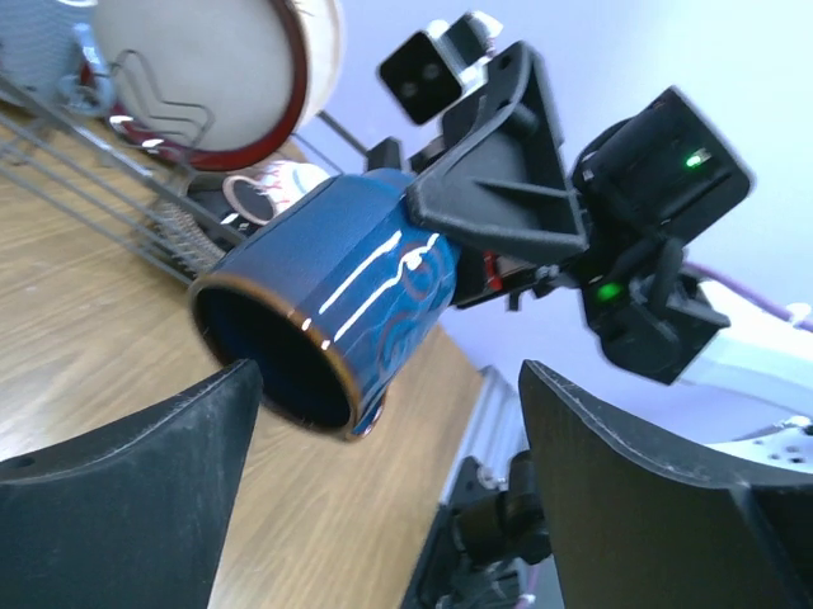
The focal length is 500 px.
Q: Which half of the photo should I crop off to remove the part of the rack at <125, 189>, left or right?
A: left
Q: If the image were cropped to keep only x >= width / 2, would the part of the rack at <125, 189> be cut out?
A: yes
